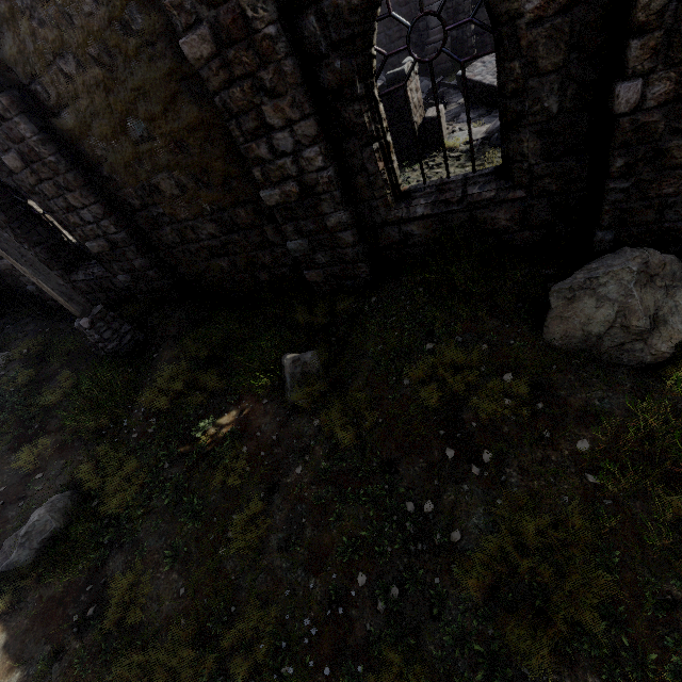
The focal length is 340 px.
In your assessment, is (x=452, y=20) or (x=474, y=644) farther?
(x=452, y=20)

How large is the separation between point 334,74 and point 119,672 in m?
7.44

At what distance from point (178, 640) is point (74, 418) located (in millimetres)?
4858

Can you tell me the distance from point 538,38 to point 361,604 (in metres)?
6.21

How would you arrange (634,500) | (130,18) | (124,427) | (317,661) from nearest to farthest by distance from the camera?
(634,500) < (317,661) < (130,18) < (124,427)

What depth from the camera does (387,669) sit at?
123 inches

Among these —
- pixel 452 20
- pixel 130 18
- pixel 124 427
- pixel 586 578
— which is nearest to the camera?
pixel 586 578

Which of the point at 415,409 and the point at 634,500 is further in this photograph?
the point at 415,409

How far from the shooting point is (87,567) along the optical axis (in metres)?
4.98

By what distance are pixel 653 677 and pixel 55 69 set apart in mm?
9928

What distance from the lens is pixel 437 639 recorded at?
10.3 feet

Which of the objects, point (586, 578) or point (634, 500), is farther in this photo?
point (634, 500)

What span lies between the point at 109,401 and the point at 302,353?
3.98 metres

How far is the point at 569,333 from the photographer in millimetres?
4008

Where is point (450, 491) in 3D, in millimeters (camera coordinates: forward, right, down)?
(3756, 1203, 1661)

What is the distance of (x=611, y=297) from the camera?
375cm

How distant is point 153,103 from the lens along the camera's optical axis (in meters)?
5.35

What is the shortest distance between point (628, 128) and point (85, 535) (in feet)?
28.0

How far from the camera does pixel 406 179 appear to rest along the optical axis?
8.60m

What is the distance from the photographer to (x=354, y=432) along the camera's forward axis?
4781mm

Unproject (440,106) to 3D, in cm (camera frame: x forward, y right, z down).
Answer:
(888, 260, -612)

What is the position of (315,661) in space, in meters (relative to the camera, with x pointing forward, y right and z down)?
(3.50, -0.26, 3.29)

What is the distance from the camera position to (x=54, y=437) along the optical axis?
7.14 metres
